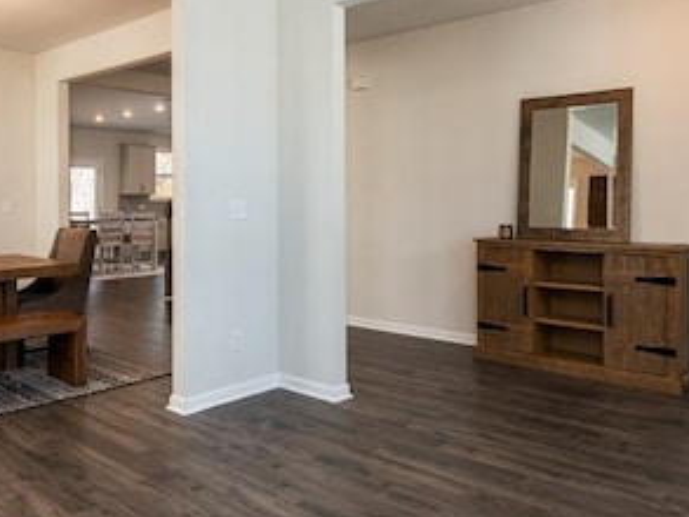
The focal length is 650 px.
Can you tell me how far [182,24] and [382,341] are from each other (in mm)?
3205

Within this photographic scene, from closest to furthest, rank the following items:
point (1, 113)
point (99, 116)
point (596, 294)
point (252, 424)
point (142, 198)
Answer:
point (252, 424), point (596, 294), point (1, 113), point (99, 116), point (142, 198)

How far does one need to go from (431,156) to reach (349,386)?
2.37 m

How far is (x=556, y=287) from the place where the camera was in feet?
16.4

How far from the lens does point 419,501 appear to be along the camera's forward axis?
2808mm

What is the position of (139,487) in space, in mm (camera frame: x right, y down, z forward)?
(-889, 971, 2772)

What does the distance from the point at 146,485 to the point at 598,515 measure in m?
1.80

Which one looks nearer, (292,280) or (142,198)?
(292,280)

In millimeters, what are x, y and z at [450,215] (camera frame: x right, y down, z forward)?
(859, -396, 5734)

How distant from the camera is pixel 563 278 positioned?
16.9 ft

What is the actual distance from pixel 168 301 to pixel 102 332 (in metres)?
1.82

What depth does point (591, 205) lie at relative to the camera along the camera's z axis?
5.08 metres

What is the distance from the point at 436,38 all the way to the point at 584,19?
1.21 metres

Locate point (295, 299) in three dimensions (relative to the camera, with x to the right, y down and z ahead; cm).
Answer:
(-35, 25, 425)

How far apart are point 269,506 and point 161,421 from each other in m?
1.15

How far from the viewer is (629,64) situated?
4.86 metres

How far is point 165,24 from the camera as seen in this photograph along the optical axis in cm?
509

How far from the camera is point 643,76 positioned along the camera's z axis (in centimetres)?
482

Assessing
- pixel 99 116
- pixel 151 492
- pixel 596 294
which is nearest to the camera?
pixel 151 492

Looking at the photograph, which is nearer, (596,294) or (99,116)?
(596,294)

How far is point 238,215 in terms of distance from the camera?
4005 millimetres

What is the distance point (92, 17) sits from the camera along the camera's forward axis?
198 inches

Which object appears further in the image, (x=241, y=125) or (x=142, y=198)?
(x=142, y=198)
